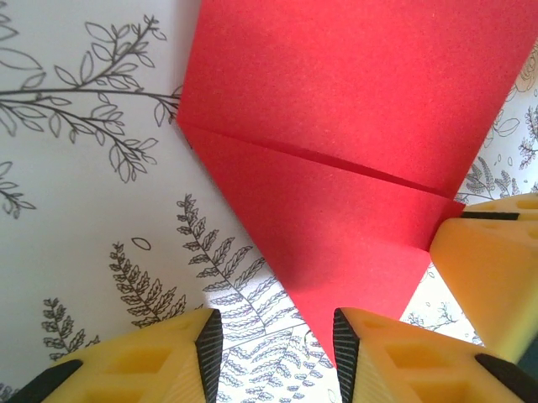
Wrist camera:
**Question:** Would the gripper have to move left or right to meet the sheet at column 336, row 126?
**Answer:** right

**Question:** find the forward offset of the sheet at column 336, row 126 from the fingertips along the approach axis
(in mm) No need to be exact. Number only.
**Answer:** 20

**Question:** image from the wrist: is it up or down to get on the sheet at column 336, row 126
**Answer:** up

